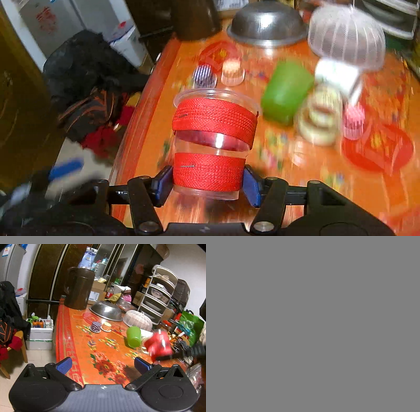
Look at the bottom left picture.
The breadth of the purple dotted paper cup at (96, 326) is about 4.1 centimeters.
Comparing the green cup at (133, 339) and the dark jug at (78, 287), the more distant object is the dark jug.
